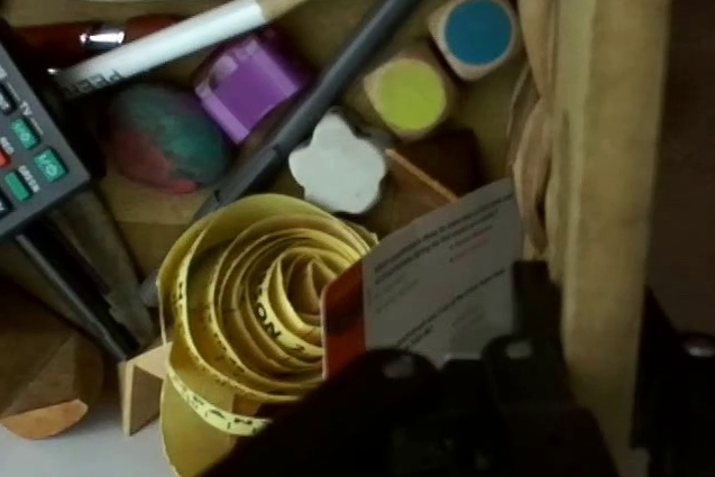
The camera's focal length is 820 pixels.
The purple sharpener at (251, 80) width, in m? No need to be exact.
0.03 meters.
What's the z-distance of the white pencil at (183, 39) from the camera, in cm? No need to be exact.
21 centimeters.
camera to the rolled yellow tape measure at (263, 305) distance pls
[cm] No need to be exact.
21 centimeters.
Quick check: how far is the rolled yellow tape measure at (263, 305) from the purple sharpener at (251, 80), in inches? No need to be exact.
2 inches.
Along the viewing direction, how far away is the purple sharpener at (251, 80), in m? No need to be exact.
0.21 meters.
